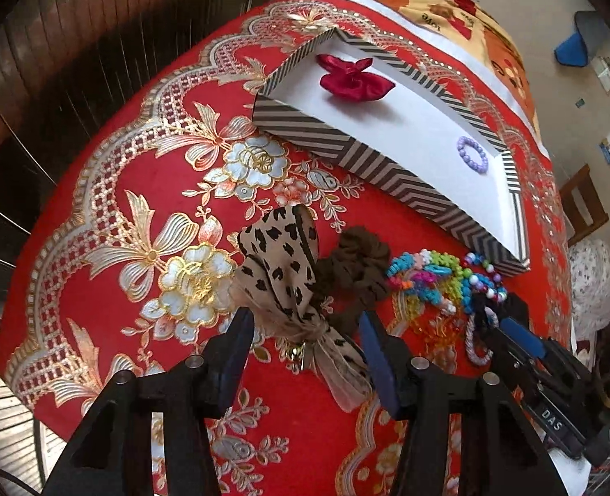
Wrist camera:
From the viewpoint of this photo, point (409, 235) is twenty-one centimetres away.
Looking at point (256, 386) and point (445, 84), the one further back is point (445, 84).
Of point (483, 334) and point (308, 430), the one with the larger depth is point (483, 334).
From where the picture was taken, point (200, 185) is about seventeen centimetres away.
